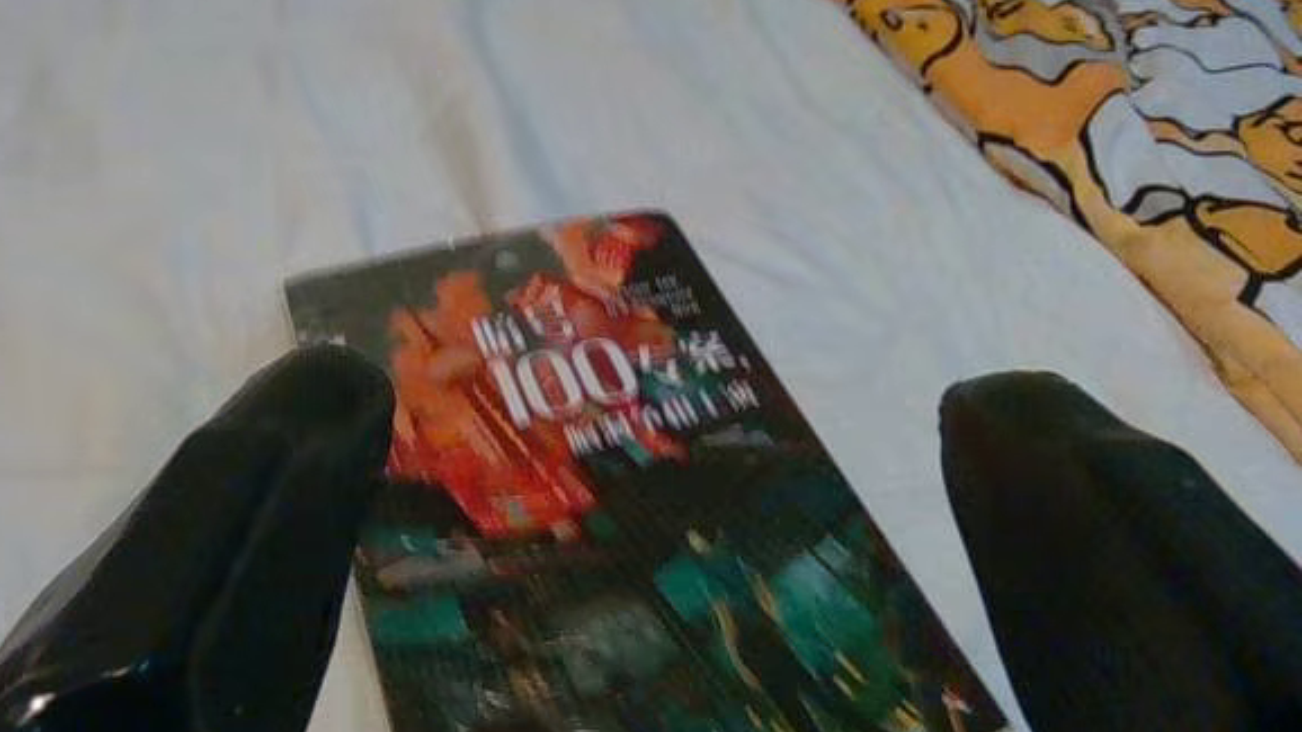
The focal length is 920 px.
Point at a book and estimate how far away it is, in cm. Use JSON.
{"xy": [654, 638], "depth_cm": 22.5}
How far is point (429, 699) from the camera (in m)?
0.21
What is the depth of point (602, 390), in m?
0.28
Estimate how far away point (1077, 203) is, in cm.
44.2
